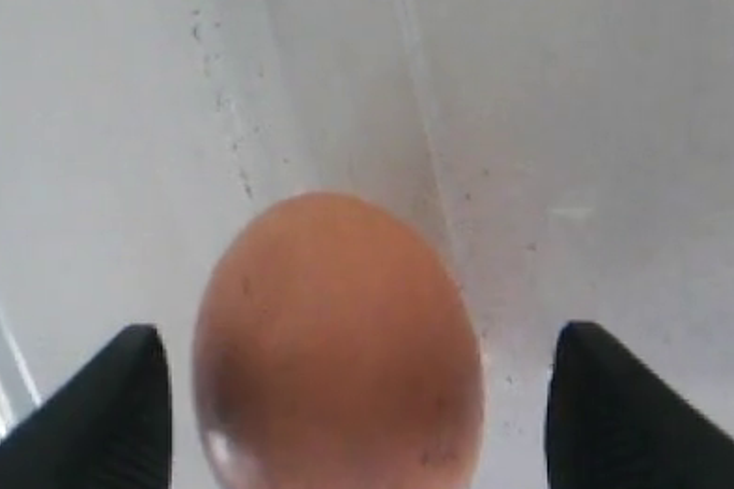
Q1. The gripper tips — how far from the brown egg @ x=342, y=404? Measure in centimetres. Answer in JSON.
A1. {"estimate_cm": 0.5}

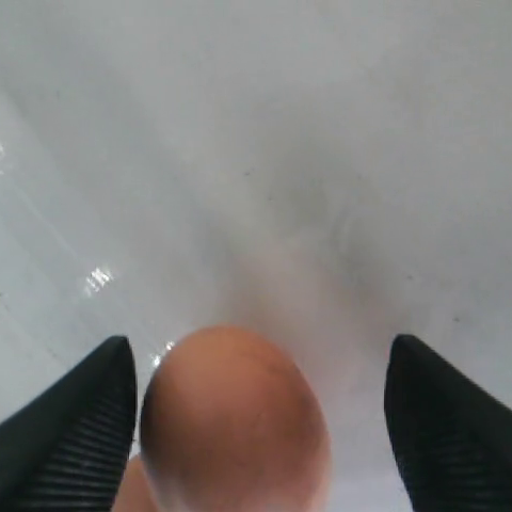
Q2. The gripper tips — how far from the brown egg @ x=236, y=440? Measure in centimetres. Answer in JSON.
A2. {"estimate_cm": 2.1}

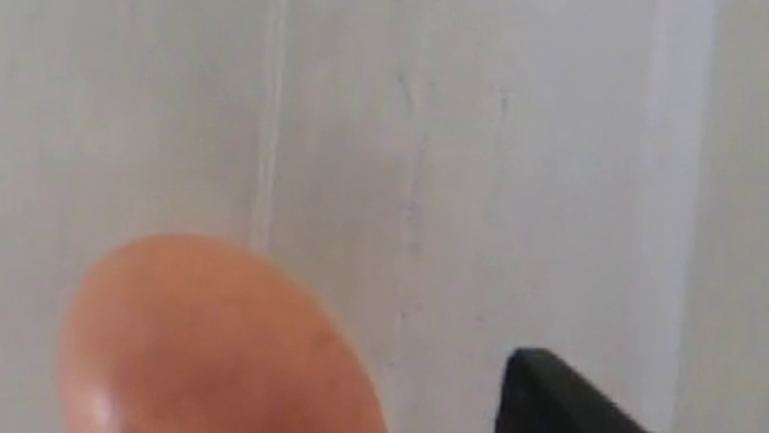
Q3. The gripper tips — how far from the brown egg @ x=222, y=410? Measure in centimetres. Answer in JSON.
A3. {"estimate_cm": 2.2}

